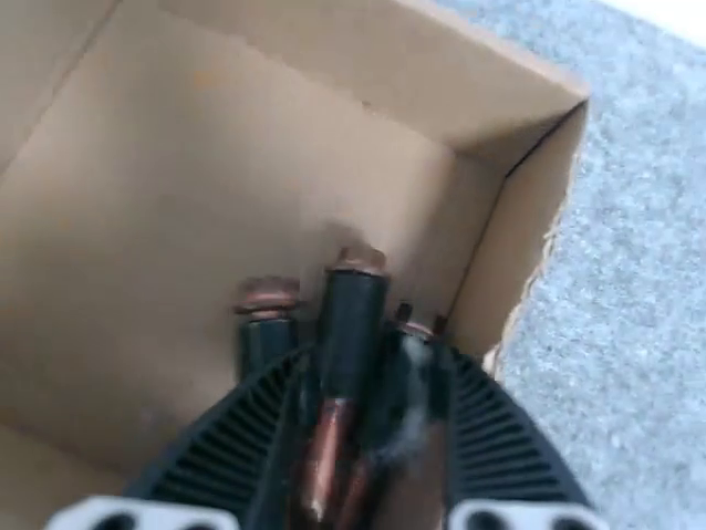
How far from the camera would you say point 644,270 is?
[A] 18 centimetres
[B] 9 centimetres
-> A
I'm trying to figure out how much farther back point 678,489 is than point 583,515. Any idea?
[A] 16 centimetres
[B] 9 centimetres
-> B
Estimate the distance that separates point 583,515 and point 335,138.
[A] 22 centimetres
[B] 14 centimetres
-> B
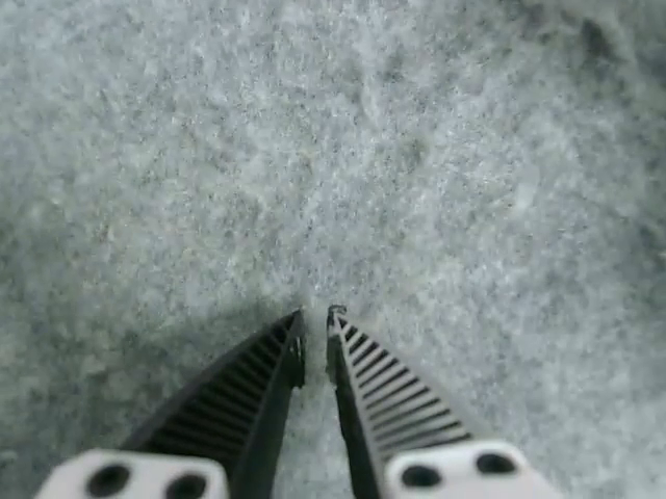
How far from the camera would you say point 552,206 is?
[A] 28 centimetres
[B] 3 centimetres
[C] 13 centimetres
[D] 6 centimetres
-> C
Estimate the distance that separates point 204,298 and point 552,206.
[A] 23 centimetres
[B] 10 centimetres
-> B
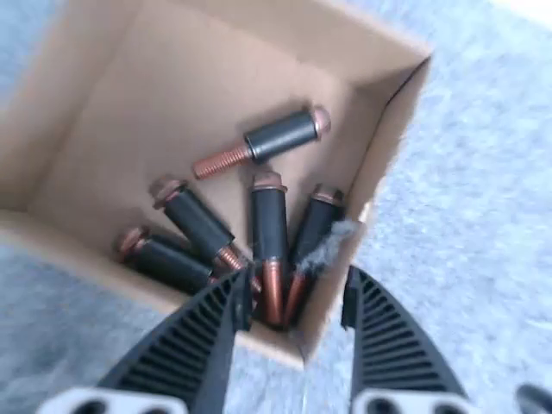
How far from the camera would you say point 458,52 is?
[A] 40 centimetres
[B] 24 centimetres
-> B
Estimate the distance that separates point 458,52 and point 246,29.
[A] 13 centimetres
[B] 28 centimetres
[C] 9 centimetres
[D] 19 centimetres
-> A
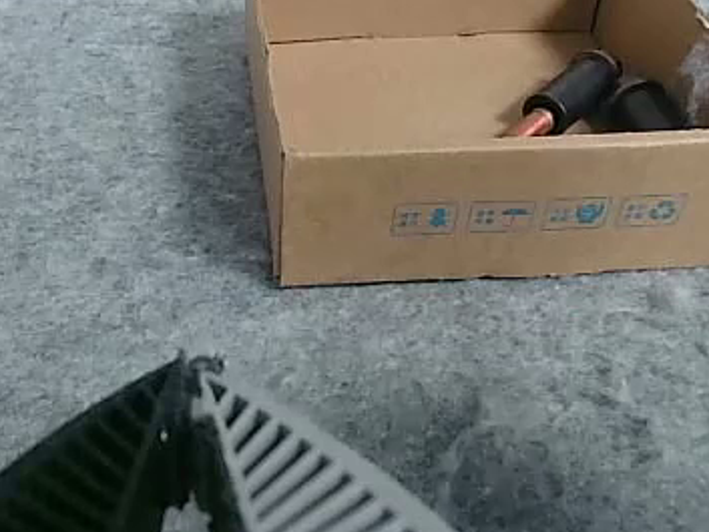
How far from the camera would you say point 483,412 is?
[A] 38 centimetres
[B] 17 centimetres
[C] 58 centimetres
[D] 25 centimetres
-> D
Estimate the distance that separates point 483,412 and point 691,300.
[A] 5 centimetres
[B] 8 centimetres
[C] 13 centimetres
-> B
